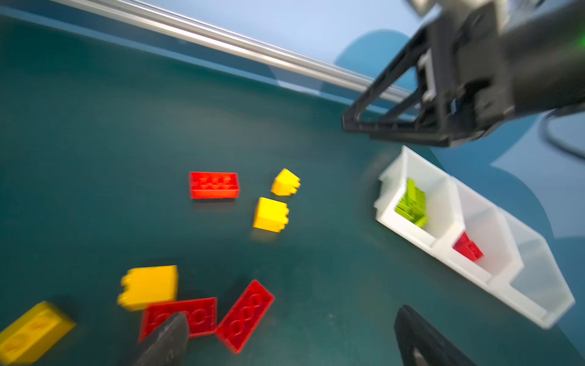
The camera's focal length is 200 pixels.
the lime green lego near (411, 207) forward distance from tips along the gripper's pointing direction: 30.0 centimeters
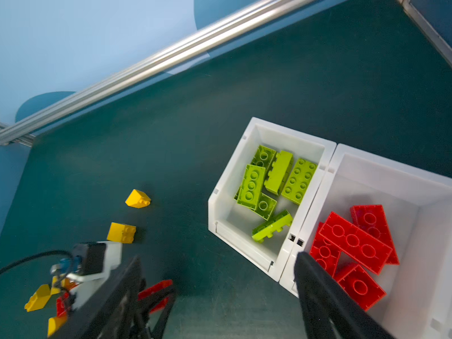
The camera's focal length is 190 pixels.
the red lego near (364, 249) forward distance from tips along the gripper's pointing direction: 8.8 centimeters
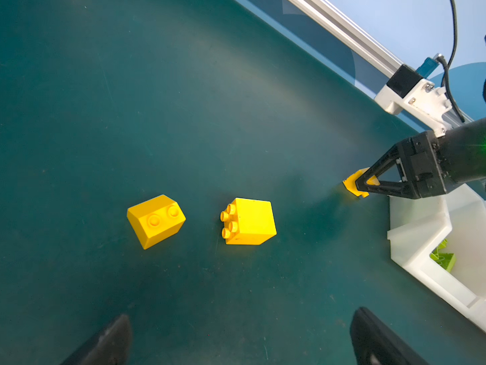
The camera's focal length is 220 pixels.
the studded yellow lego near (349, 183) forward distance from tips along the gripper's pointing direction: 24.1 centimeters
